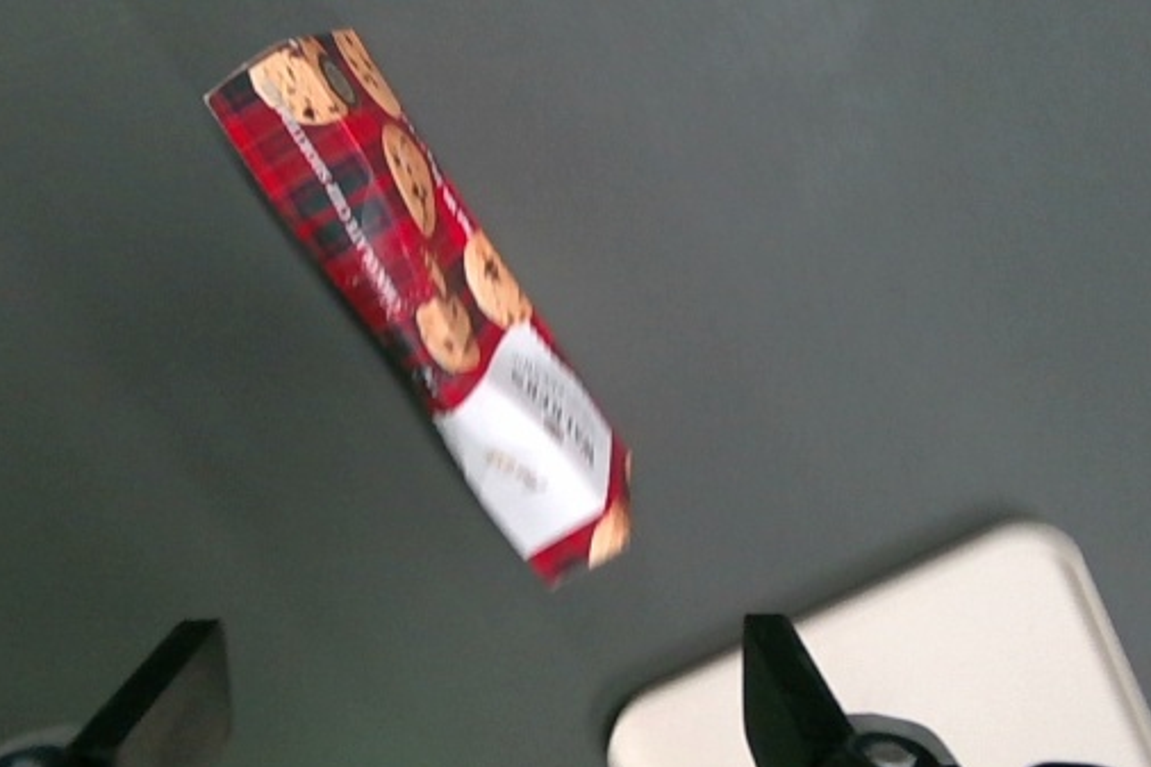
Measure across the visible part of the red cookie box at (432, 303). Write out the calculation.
Physical size ~ 24.2 cm
Opposite edges: (267, 50), (603, 564)
Size in the image = sqrt((603 - 267)**2 + (564 - 50)**2) = 614 px
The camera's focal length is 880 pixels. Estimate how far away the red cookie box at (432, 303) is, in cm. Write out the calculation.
Distance = focal length * physical size / size in the image = 880 * 24.2 / 614 = 34.7 cm
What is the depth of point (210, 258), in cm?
41.7
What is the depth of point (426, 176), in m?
0.385
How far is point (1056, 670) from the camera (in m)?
0.481
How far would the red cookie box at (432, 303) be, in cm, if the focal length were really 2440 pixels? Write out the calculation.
Distance = focal length * physical size / size in the image = 2440 * 24.2 / 614 = 96.2 cm
